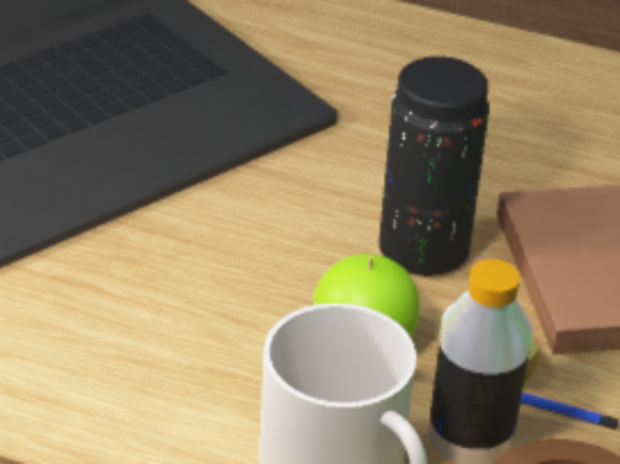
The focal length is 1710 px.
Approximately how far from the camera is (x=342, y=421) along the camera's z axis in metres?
1.002

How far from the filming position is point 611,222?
1.258 metres

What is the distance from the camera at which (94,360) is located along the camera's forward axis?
1150 mm

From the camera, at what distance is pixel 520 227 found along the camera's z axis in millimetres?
1248

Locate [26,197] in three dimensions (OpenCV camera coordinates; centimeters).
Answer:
(-20.9, -2.5, 126.5)

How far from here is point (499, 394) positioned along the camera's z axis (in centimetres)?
105.2

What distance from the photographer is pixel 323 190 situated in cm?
131.0

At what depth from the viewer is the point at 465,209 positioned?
3.940ft

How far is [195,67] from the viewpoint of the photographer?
1413 millimetres

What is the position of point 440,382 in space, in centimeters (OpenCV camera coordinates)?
(8.2, 9.5, 106.7)

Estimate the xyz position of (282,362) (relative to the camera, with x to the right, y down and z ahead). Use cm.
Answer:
(-1.7, 8.2, 107.0)

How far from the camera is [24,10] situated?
1.427 meters
